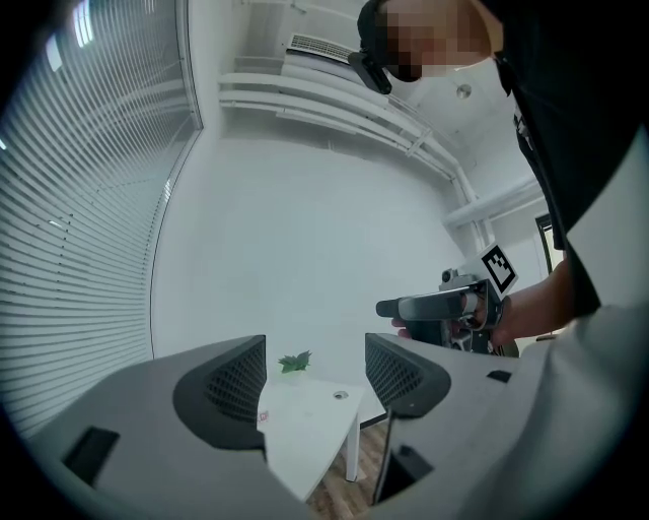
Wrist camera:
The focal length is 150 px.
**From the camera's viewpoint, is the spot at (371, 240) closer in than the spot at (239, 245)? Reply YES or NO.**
NO.

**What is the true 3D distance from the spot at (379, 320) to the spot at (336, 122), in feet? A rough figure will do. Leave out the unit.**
6

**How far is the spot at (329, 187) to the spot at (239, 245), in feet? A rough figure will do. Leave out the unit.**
3

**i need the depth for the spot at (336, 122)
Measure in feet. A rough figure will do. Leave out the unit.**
4

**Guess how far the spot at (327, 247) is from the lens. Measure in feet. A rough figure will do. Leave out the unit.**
4

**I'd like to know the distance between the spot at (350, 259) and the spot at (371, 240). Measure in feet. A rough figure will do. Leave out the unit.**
1

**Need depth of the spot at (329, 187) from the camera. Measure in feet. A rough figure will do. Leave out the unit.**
4

